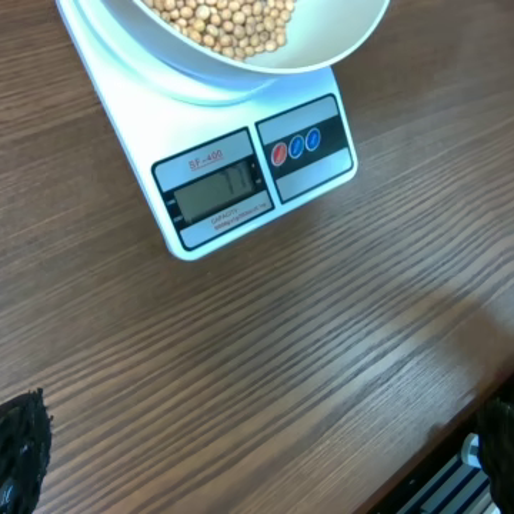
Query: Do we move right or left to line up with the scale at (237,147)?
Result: left
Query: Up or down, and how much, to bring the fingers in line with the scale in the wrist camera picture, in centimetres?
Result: 0.8 up
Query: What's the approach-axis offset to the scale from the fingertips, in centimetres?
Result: 21.4
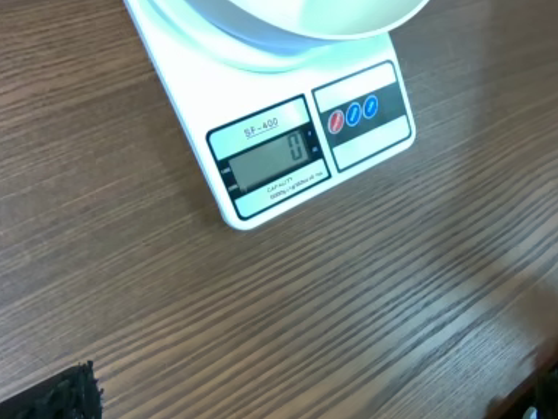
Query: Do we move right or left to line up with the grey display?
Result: left
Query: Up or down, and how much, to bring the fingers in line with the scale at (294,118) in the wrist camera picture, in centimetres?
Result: 0.7 up
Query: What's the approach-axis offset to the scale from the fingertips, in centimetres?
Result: 21.3
